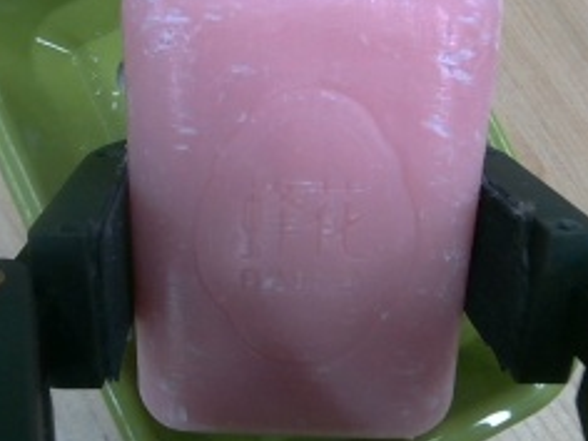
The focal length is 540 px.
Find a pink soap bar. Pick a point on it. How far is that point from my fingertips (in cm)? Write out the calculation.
Where the fingertips would meet: pixel (303, 193), depth ≈ 11.2 cm
Pink soap bar: pixel (310, 56), depth ≈ 6.8 cm
Forward = object depth - fingertip depth = 6.8 - 11.2 = -4.4 cm
Right of the fingertips ≈ -0.3 cm
Down from the fingertips ≈ -2.0 cm
Straight-line distance = √(forward² + right² + down²) = √((-4.4)² + (-0.3)² + (-2.0)²) = 4.8 cm
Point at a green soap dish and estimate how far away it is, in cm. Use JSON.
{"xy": [31, 16], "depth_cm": 11.7}
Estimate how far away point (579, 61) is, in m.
0.15
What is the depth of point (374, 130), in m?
0.07
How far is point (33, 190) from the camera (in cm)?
10.3
